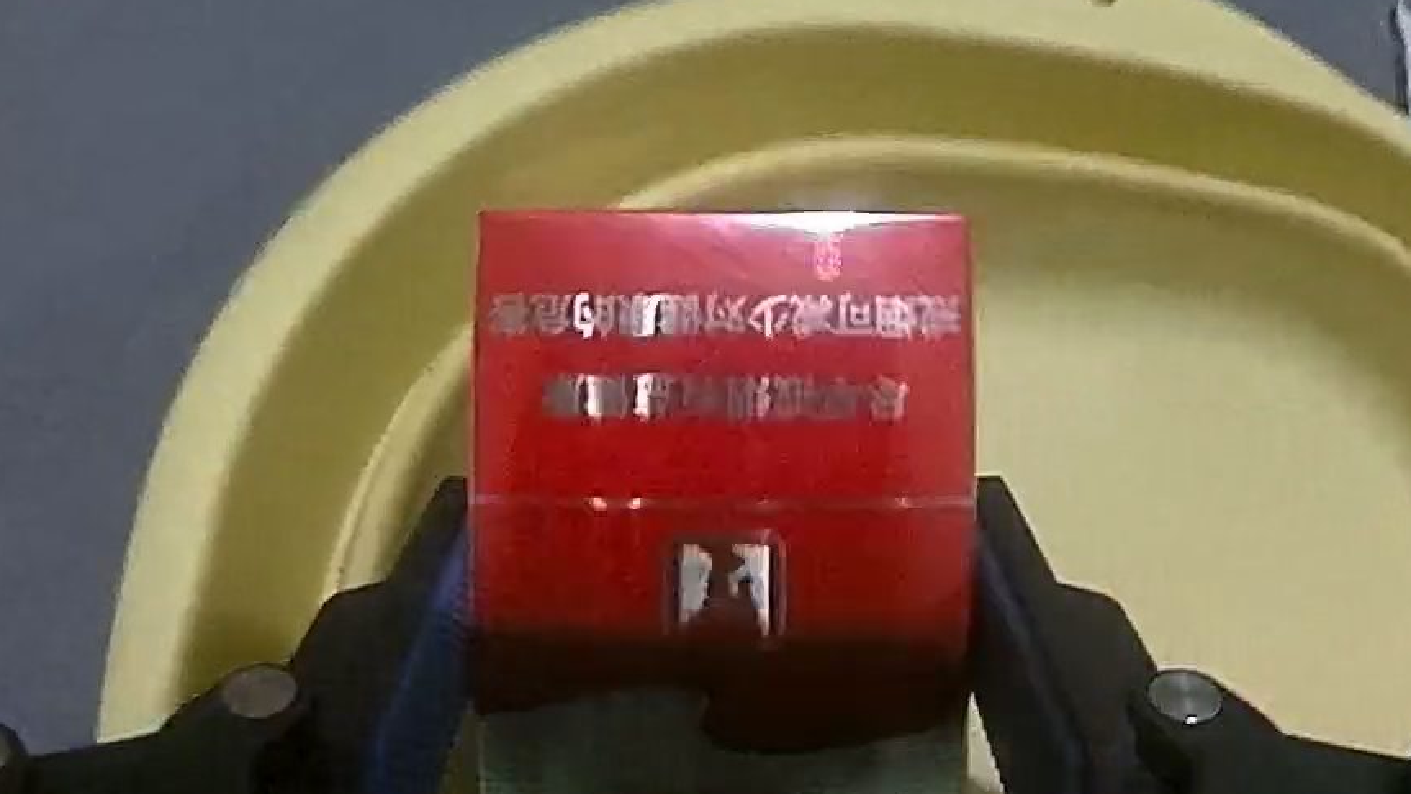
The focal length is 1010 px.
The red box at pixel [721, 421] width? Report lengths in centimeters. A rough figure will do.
5 cm.
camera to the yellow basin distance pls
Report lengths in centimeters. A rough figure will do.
16 cm.
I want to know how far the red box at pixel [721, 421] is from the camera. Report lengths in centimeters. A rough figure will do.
10 cm.
